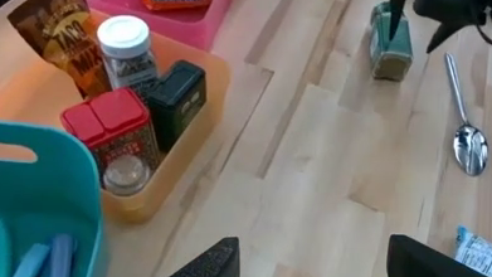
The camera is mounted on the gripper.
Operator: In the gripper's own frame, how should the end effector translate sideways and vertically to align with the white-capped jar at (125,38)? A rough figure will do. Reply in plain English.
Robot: Shift 15 cm to the left and 5 cm up.
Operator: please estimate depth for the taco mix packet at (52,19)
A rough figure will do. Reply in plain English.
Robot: About 39 cm.
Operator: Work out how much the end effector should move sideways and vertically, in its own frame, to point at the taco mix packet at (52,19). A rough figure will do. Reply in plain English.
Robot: The alignment correction needed for the taco mix packet at (52,19) in the gripper frame is 23 cm to the left and 7 cm up.
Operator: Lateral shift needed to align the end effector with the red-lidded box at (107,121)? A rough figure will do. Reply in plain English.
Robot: Just about 15 cm to the left.
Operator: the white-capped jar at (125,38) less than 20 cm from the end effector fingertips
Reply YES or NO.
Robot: NO
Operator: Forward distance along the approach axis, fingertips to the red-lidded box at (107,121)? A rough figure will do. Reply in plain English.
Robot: 24 cm from the fingertips.
